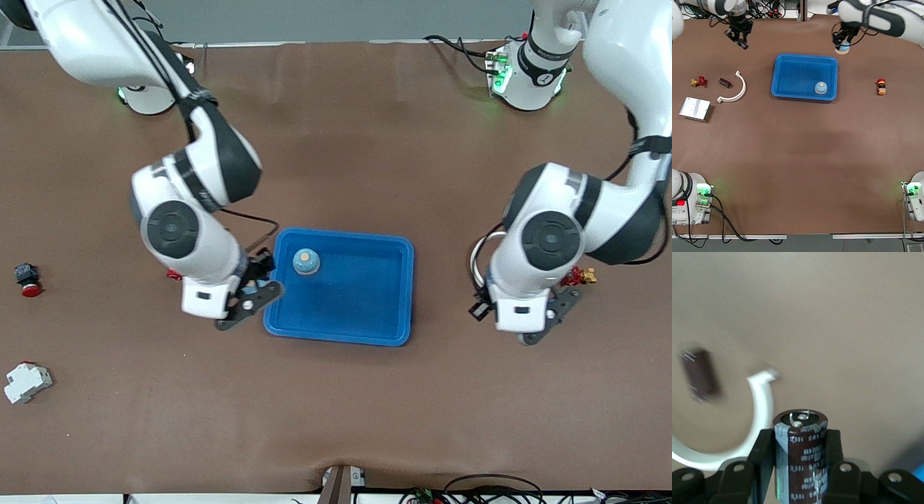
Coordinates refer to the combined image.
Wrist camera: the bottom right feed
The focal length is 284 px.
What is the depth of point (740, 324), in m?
0.351
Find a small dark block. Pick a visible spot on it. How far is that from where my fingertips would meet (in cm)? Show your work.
Where the fingertips would meet: pixel (799, 455), depth ~ 16.4 cm
Small dark block: pixel (699, 375), depth ~ 34.0 cm
Forward = object depth - fingertip depth = 34.0 - 16.4 = 17.6 cm
Right of the fingertips ~ -13.1 cm
Down from the fingertips ~ -3.0 cm
Straight-line distance = sqrt(forward**2 + right**2 + down**2) = sqrt(17.6**2 + (-13.1)**2 + (-3.0)**2) = 22.1 cm
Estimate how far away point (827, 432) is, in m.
0.154
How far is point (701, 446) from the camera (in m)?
0.378
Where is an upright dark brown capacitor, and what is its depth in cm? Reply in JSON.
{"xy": [800, 462], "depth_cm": 14.3}
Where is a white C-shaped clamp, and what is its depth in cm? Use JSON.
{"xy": [706, 460], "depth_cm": 36.2}
